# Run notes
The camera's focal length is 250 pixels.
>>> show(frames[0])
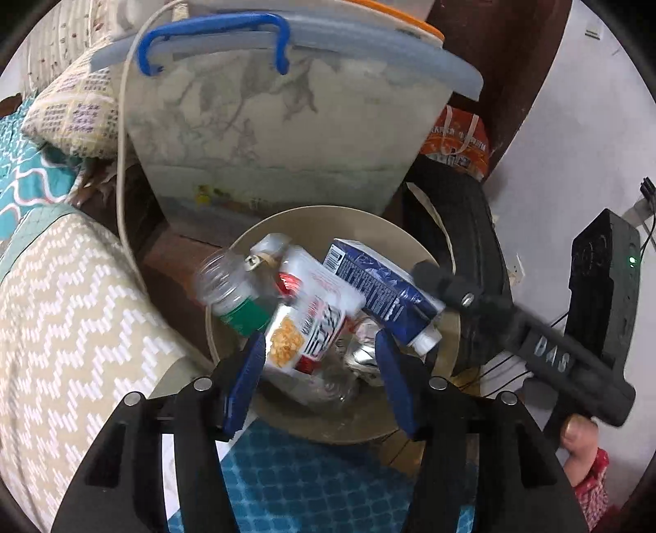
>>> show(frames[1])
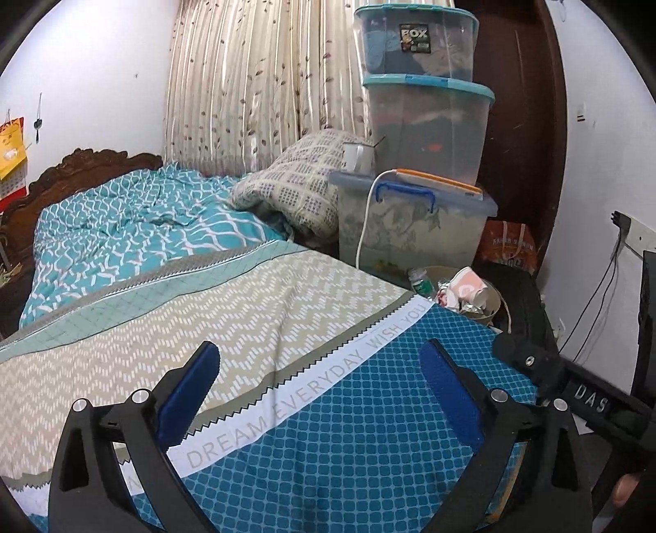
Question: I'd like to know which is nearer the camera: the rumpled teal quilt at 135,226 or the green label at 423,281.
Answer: green label

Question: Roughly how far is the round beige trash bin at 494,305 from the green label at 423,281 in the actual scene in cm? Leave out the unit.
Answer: 18.6

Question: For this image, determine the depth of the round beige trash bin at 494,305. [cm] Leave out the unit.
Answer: 46.1

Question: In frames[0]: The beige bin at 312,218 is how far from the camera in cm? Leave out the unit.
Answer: 25.2

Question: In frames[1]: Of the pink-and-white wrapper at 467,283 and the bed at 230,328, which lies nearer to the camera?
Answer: bed

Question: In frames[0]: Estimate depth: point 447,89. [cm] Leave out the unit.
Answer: 16.4

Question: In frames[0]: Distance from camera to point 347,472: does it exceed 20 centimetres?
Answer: nope

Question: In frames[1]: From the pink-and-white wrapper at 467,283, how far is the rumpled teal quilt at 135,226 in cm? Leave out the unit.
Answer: 126.5

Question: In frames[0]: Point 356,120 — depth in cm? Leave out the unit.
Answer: 20.2

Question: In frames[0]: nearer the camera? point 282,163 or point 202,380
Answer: point 202,380

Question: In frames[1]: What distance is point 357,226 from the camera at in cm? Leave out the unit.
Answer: 71.0

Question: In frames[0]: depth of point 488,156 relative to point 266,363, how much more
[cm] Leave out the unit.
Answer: 61.6

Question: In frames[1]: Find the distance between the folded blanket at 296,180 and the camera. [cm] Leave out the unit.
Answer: 75.4

